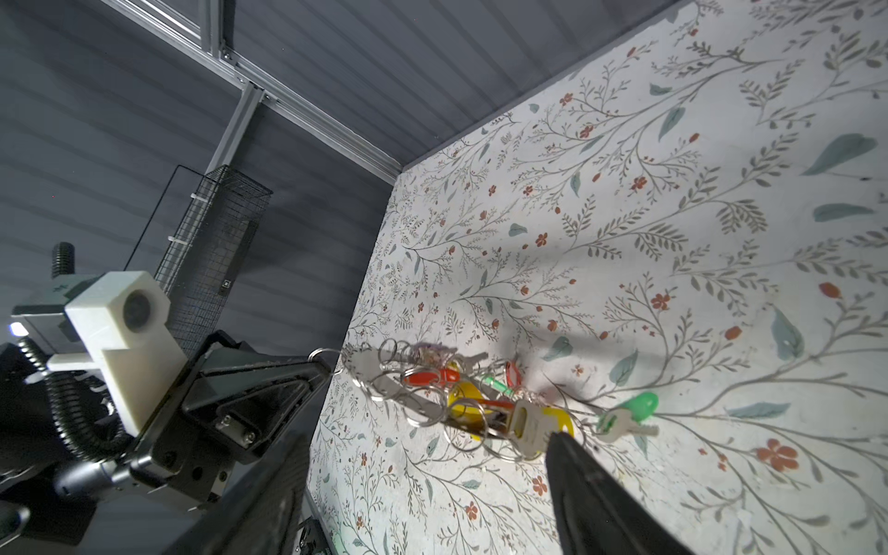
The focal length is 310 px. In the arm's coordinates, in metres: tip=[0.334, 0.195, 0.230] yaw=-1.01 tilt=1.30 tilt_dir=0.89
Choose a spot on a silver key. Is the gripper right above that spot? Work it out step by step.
Silver key: pixel (618, 422)
Going straight down, the gripper lands at: (679, 493)
Gap right in the picture ≈ -0.019 m
Gap up in the picture ≈ 0.043 m
Picture right, in the arm's axes = (cos(yaw), sin(yaw)) = (cos(-1.01), sin(-1.01)) = (0.532, -0.847)
Picture up, in the arm's axes = (-sin(yaw), cos(yaw)) = (0.847, 0.532)
Move = gap right * picture right + gap up * picture up = -0.019 * (0.532, -0.847) + 0.043 * (0.847, 0.532) = (0.026, 0.039) m
New position = tip + move = (0.334, 0.195) + (0.026, 0.039) = (0.360, 0.234) m
Distance to move = sqrt(0.026^2 + 0.039^2) = 0.047 m
Lined up (within 0.02 m)? 0.047 >= 0.02, so no
